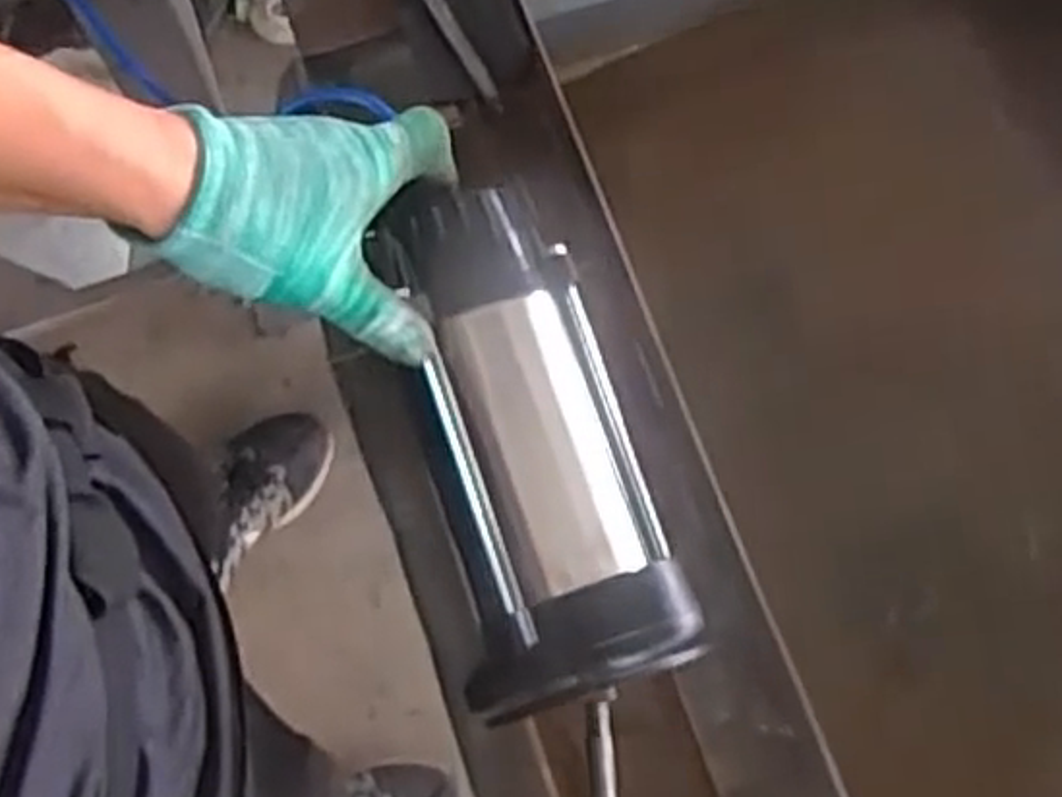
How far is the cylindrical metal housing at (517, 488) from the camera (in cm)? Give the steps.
Edge pixels: (478, 189), (590, 700)
Physical size ~ 22.8 cm
Apparent size = sqrt((590 - 478)**2 + (700 - 189)**2) = 523 px
Focal length ~ 1230 px
Depth = focal length * physical size / apparent size = 1230 * 22.8 / 523 = 53.6 cm
